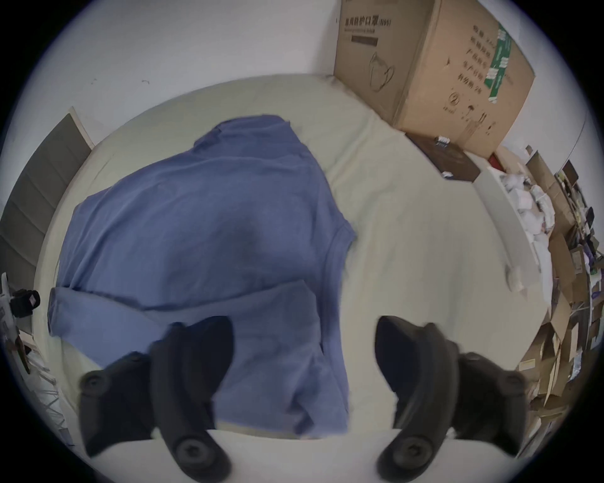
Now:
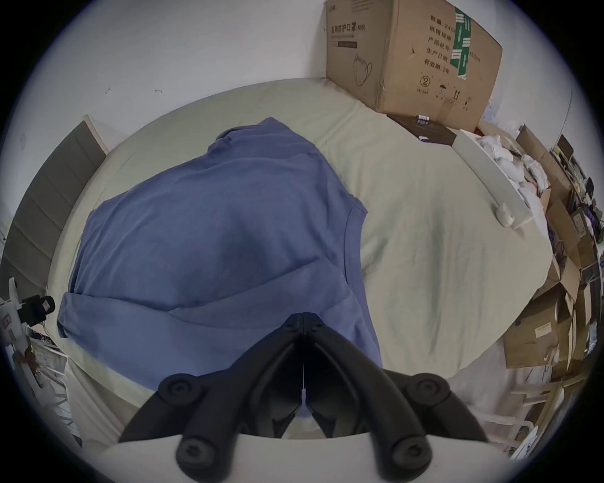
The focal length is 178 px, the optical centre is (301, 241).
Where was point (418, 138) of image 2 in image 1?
[442, 173]
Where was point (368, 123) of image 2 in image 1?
[386, 146]
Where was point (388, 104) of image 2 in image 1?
[408, 120]
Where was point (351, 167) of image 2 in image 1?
[366, 225]
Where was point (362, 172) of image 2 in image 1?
[379, 234]
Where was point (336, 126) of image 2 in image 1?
[348, 149]
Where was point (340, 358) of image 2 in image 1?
on the gripper
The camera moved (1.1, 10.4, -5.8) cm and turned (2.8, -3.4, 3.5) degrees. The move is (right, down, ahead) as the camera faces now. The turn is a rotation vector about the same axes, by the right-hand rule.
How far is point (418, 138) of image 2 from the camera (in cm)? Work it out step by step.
In image 1: (442, 173)
Lens distortion: too large to triangulate
Depth by eye ≈ 32.6 cm
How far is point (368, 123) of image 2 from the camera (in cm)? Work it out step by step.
In image 1: (386, 146)
Lens distortion: too large to triangulate
Depth by eye ≈ 35.4 cm
